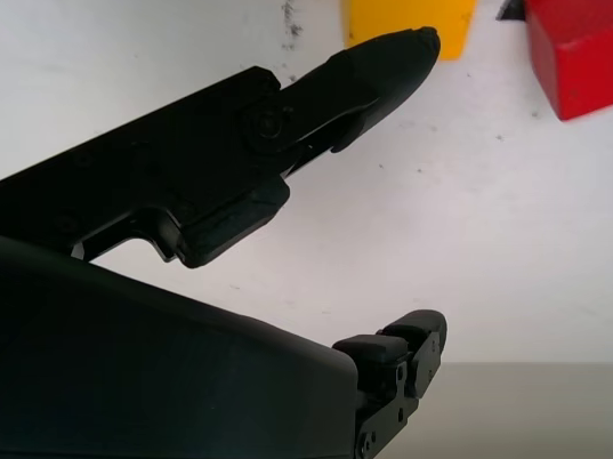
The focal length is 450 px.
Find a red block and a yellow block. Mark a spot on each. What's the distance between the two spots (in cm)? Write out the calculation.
Red block: pixel (601, 34), depth ~ 18.1 cm
Yellow block: pixel (411, 5), depth ~ 16.8 cm
Difference across the image ~ 8.0 cm
Depth difference = 18.1 - 16.8 = 1.3 cm
Straight-line distance = sqrt(difference across the image**2 + depth difference**2) = sqrt(8.0**2 + 1.3**2) = 8.1 cm
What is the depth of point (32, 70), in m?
0.248
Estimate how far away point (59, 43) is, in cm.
23.4
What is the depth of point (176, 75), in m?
0.252
